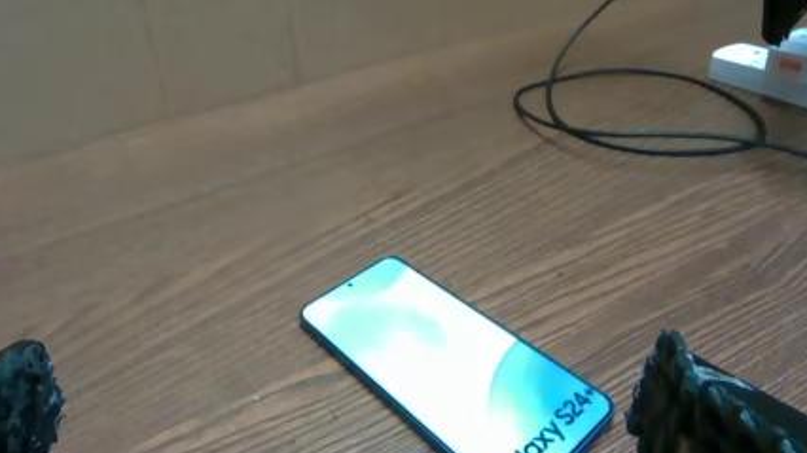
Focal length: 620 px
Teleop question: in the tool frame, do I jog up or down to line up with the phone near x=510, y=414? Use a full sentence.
In the gripper's own frame, the vertical direction toward the phone near x=510, y=414 is down.
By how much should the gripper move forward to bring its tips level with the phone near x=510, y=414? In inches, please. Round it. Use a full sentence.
The forward distance from the fingertips along the tool axis to the phone near x=510, y=414 is 5 in.
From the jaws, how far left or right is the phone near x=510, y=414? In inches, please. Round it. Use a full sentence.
With respect to the gripper tips, the lateral displacement of the phone near x=510, y=414 is 3 in to the right.
